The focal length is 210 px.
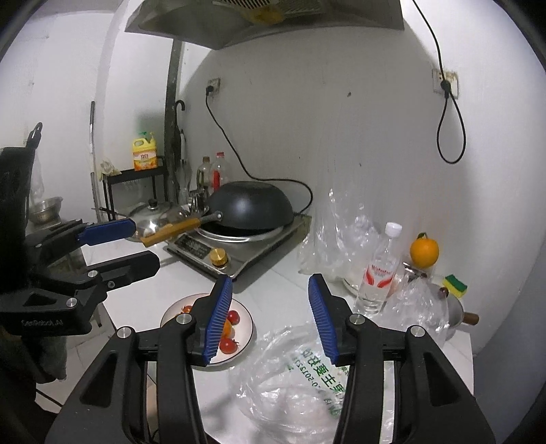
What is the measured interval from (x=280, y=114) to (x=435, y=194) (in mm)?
624

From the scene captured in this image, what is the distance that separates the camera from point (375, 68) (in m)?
0.483

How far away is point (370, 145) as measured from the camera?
0.589 m

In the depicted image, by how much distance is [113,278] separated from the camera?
0.099 m

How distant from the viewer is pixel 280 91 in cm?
70.1

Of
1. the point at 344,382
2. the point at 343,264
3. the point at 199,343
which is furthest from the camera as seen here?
the point at 343,264

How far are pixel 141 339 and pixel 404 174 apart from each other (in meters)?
0.709

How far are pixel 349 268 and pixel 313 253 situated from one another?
0.402ft

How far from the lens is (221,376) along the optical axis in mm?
273

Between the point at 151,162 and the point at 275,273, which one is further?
the point at 151,162

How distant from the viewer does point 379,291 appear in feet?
1.151

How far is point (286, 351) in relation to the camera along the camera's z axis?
325mm

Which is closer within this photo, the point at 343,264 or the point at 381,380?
the point at 381,380

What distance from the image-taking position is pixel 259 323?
0.398m

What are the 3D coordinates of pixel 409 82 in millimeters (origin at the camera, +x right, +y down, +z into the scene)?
(439, -441, 438)

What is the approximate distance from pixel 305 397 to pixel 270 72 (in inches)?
39.18

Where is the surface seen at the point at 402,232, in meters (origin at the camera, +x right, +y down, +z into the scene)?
(0.442, 0.031, 0.601)

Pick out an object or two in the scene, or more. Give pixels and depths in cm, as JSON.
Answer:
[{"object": "plate", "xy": [247, 333], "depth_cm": 34.4}, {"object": "orange", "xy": [424, 252], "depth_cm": 46.9}, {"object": "bottle", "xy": [379, 270], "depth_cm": 34.3}]
